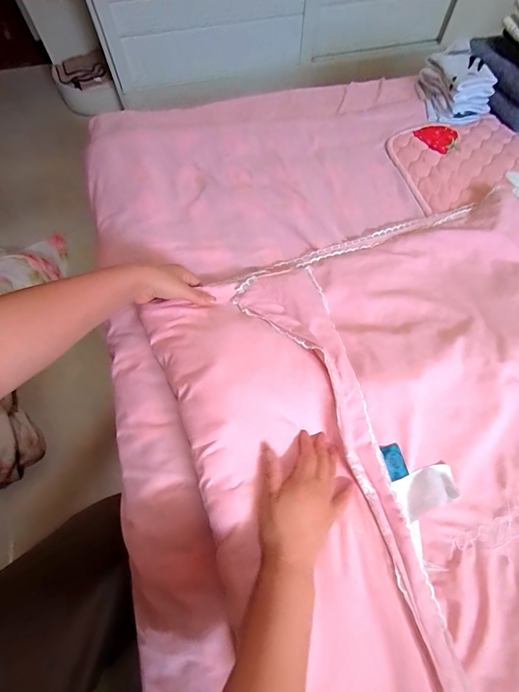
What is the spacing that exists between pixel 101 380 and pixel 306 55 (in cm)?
157.9

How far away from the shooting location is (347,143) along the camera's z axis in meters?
0.733

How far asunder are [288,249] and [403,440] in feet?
1.226

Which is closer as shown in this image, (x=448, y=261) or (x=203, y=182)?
(x=448, y=261)

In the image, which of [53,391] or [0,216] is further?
[0,216]

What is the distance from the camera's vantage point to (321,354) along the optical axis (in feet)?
1.466

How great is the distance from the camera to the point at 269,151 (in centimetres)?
71.0

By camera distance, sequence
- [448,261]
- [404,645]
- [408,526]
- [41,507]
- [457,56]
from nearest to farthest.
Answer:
[404,645] < [408,526] < [448,261] < [457,56] < [41,507]

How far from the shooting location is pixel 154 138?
68.5 cm

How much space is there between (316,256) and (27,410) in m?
1.010

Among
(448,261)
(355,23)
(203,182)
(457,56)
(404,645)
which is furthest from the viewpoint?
(355,23)

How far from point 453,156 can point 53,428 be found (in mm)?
1325

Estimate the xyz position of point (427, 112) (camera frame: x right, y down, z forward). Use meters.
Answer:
(0.393, -0.545, 0.765)

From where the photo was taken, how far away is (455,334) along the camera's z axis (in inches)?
19.77

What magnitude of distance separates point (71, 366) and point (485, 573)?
116.6 cm

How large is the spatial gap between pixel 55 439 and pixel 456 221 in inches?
48.72

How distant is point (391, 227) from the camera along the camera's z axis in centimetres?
62.5

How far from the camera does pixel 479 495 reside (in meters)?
0.427

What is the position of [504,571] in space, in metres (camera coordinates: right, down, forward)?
(0.292, 0.269, 0.391)

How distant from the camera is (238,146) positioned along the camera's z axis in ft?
2.336

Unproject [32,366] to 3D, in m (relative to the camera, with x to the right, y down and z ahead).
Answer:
(-0.230, 0.021, 0.332)

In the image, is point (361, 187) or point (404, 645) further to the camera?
point (361, 187)

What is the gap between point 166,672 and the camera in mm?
357
